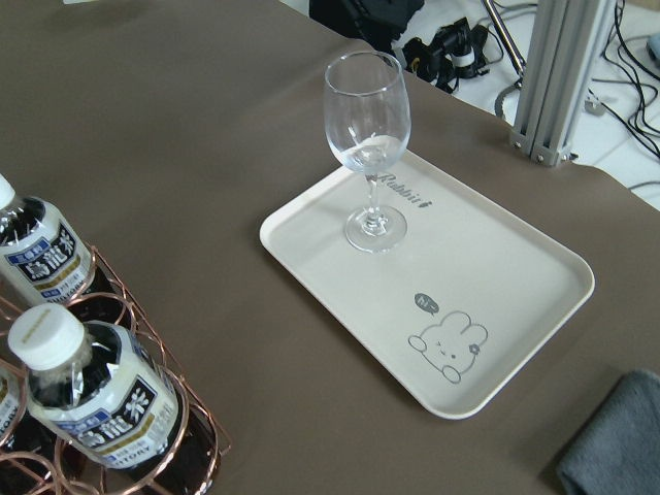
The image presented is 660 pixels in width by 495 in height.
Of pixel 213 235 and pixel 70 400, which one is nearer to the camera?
pixel 70 400

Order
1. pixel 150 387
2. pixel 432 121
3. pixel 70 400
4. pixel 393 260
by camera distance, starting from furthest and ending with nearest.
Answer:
pixel 432 121 → pixel 393 260 → pixel 150 387 → pixel 70 400

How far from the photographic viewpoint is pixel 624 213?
486 millimetres

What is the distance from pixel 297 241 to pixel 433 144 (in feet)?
0.687

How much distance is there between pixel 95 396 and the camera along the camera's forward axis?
27.3cm

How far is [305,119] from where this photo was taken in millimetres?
655

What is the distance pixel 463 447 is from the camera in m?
0.383

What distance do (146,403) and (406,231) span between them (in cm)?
31.3

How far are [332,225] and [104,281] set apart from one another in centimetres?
23.8

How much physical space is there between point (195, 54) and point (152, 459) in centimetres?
67.2

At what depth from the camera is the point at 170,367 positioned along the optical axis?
1.527ft

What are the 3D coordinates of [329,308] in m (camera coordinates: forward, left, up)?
(0.474, 0.002, -0.063)

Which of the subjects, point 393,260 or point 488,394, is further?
point 393,260

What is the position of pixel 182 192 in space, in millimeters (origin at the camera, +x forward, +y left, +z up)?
(608, 190, 68)

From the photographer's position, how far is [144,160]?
0.657 m

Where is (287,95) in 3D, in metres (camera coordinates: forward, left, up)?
(0.693, 0.064, 0.219)

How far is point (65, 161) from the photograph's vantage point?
0.683 meters

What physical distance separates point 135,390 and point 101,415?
0.075 ft

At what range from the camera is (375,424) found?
404mm

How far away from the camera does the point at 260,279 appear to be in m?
0.510

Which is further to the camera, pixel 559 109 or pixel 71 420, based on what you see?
pixel 559 109

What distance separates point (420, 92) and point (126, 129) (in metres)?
0.429

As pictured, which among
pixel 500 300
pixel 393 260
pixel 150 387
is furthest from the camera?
pixel 393 260
